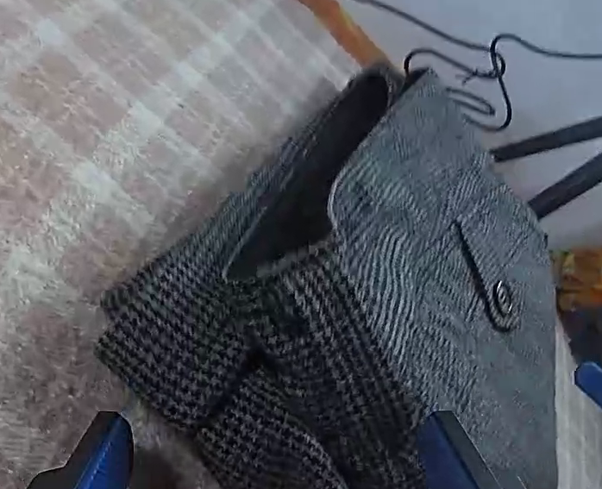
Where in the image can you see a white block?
I don't see a white block.
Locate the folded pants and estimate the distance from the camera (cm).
(356,330), 14 cm
